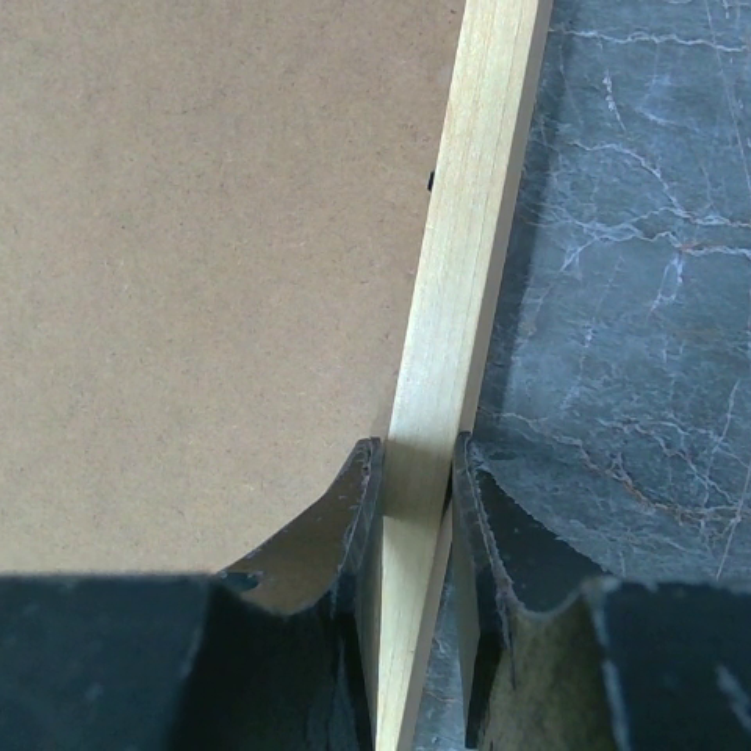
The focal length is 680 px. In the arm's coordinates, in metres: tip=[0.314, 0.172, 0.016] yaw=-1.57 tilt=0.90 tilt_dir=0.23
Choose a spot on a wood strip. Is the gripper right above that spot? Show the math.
Wood strip: at (462, 254)
Where the gripper would land: (421, 454)
Gap right in the picture ≈ 0.010 m
Gap up in the picture ≈ 0.043 m
Picture right, in the arm's axes = (cos(yaw), sin(yaw)) = (cos(-1.57), sin(-1.57)) = (0.001, -1.000)
Picture up, in the arm's axes = (-sin(yaw), cos(yaw)) = (1.000, 0.001)
Move = gap right × picture right + gap up × picture up = 0.010 × (0.001, -1.000) + 0.043 × (1.000, 0.001) = (0.043, -0.010) m
Goal = tip + move = (0.314, 0.172) + (0.043, -0.010) = (0.357, 0.162) m
Length of the move = √(0.043² + (-0.010)²) = 0.044 m
Lined up (within 0.02 m)? 0.044 ≥ 0.02, so no
